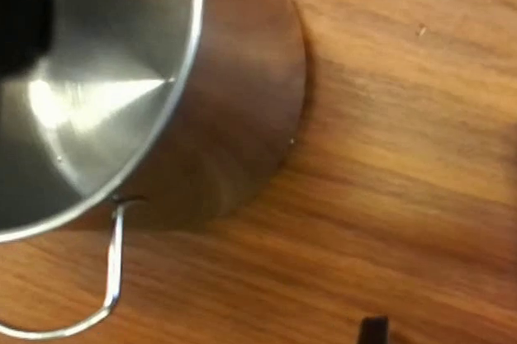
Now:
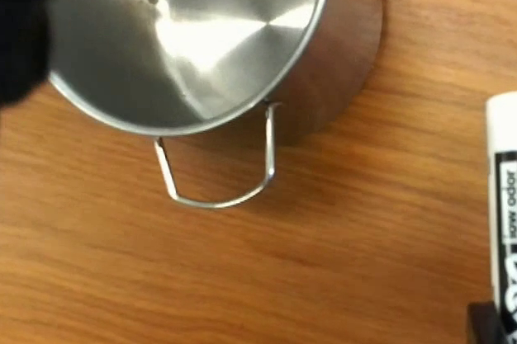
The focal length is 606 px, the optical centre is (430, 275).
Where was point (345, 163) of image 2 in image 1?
[256, 258]
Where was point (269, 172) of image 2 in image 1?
[114, 294]
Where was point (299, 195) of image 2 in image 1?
[196, 293]
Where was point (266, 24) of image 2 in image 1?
[163, 82]
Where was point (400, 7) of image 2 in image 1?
[330, 72]
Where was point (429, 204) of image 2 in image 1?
[355, 315]
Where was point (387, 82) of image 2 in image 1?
[311, 162]
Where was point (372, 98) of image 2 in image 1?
[292, 180]
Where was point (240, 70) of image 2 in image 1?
[129, 134]
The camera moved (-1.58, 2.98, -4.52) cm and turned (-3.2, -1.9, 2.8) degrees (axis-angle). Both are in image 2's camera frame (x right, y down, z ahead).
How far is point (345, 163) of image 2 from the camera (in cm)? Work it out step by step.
Match in image 1: (256, 258)
Lens distortion: small
With the camera's turn undone = (256, 258) rotated by (3.2, 1.9, -2.8) degrees = (276, 232)
Shift in x = 276 - 345 = -69 px
Pixels from centre = 276 - 430 = -154 px
Depth = (focal length * move right - pixels from centre * move ahead) / shift = (606 * (-1.58) - (-154) * (-4.52)) / (-69) = (-957.48 - 696.08) / (-69) = -1653.56 / (-69) = 24.0 cm
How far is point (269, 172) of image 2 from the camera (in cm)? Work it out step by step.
Match in image 1: (114, 294)
Lens distortion: small
With the camera's turn undone = (114, 294) rotated by (3.2, 1.9, -2.8) degrees = (140, 275)
Shift in x = 140 - 269 = -129 px
Pixels from centre = 140 - 430 = -290 px
Depth = (focal length * move right - pixels from centre * move ahead) / shift = (606 * (-1.58) - (-290) * (-4.52)) / (-129) = (-957.48 - 1310.8) / (-129) = -2268.28 / (-129) = 17.6 cm
